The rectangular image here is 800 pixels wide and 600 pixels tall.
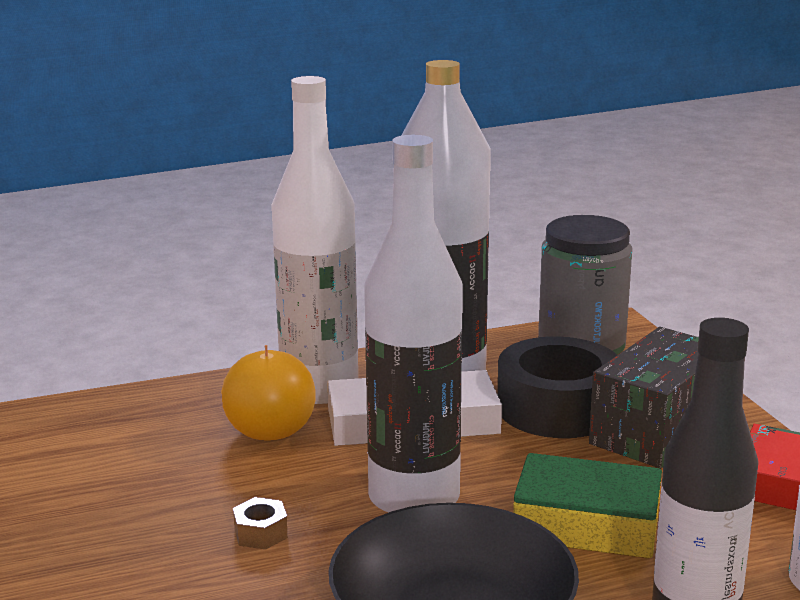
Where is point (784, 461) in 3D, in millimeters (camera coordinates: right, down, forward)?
(315, 132, 1037)

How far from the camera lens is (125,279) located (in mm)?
3284

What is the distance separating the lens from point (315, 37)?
421.0cm

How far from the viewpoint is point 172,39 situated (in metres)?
4.01

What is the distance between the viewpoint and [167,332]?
9.761ft

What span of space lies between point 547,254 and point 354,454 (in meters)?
0.29

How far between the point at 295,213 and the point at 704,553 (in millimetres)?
485

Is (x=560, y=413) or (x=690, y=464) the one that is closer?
(x=690, y=464)

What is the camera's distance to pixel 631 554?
3.151 feet

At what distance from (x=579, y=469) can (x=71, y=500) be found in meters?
0.42

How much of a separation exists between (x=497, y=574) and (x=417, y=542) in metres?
0.07

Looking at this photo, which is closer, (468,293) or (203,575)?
(203,575)

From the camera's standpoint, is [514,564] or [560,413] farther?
[560,413]

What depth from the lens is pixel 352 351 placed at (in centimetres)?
119.7

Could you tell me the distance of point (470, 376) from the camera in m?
1.18

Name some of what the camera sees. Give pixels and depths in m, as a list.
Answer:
- box (643, 395): 1.068 m

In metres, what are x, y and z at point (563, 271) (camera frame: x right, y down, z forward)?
(0.160, -0.028, 1.237)

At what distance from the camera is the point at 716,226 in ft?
11.88
